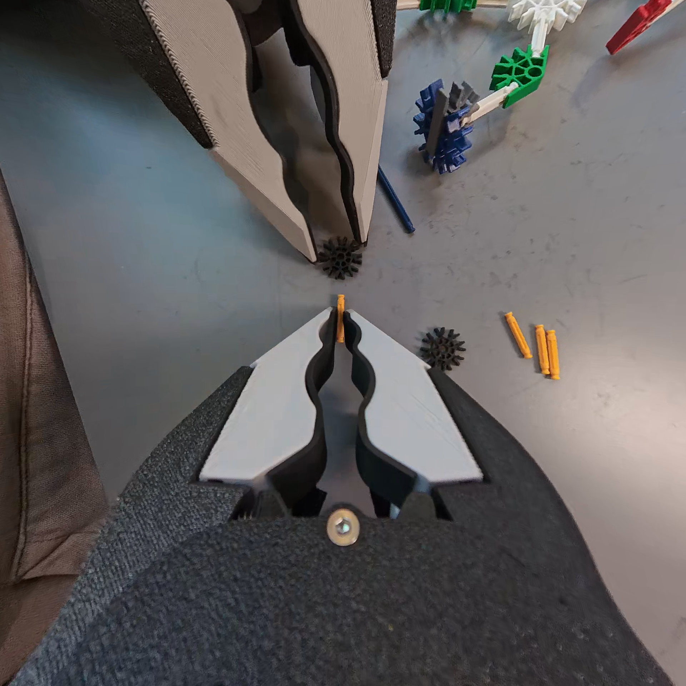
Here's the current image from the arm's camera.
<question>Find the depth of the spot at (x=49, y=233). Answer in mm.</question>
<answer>about 161 mm</answer>
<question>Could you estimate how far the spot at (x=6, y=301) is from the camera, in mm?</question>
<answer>about 143 mm</answer>
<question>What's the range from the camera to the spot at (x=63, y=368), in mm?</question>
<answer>about 161 mm</answer>
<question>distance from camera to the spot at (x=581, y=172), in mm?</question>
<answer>about 158 mm</answer>
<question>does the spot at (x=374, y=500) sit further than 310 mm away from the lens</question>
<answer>nope</answer>
